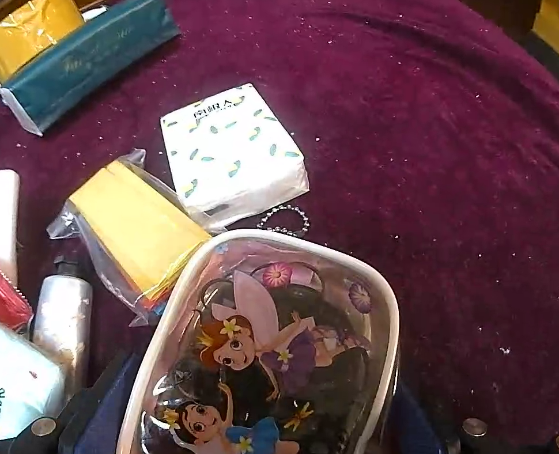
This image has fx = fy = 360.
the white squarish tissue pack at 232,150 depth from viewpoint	0.152 m.
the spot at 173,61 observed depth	0.265 m.
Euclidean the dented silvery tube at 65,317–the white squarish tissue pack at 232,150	0.101 m.
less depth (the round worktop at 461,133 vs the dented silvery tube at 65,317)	The dented silvery tube.
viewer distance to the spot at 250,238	0.111 m.
